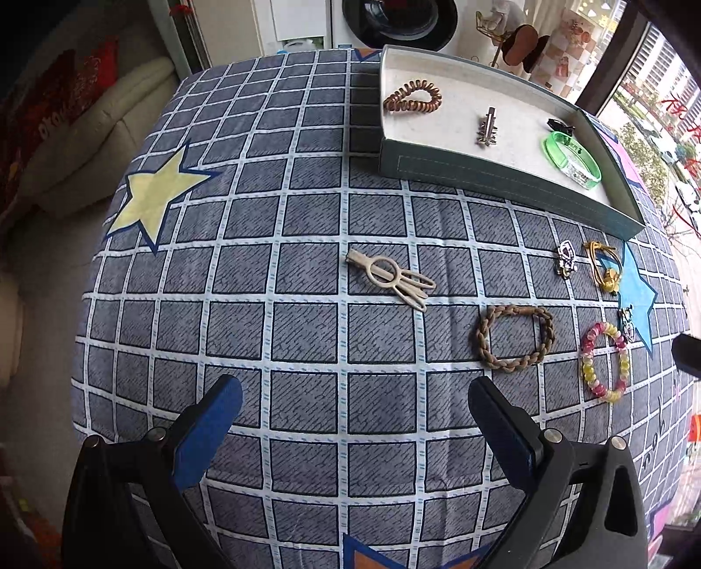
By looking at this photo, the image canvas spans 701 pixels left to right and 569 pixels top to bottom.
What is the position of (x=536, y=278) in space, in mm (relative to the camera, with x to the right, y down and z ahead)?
(130, -15, 161)

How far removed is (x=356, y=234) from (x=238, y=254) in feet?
0.26

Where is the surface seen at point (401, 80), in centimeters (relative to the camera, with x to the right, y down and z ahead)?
(5.4, -24.8, 22.9)

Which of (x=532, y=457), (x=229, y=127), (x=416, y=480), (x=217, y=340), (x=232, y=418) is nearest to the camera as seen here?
(x=532, y=457)

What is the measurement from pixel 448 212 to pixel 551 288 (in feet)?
0.31

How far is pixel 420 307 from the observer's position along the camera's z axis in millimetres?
154

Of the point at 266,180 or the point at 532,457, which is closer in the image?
the point at 532,457

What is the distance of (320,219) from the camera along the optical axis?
0.17 metres

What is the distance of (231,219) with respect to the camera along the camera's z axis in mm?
172

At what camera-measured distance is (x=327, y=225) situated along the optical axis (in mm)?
170

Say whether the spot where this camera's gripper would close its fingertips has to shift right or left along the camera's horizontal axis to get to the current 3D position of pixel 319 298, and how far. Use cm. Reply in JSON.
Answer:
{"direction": "left", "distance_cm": 1.9}

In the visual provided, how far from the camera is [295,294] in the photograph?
15.5 cm

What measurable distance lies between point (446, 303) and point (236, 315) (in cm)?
12.6

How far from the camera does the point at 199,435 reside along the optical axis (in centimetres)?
6.9

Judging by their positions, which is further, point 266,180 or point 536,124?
point 536,124

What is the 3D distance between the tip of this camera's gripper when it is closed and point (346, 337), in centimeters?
2.3

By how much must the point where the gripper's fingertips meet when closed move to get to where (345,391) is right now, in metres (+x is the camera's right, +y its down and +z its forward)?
(-0.004, 0.015, 0.010)

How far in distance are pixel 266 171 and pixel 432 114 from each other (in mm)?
163

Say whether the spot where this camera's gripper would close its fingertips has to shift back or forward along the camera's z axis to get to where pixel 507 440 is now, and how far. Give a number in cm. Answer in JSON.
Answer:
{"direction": "back", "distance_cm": 6.1}

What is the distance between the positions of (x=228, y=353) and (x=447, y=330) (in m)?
0.13

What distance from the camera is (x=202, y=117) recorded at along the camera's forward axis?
21.4cm

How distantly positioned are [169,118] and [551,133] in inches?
17.49

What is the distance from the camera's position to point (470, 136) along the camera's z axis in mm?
198

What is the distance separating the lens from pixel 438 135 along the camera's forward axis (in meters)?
0.20

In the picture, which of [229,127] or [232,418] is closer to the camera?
[232,418]

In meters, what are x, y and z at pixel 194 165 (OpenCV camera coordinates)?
(-0.142, -0.120, 0.190)

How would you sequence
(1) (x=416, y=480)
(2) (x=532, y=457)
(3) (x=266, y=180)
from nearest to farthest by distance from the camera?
(2) (x=532, y=457)
(1) (x=416, y=480)
(3) (x=266, y=180)
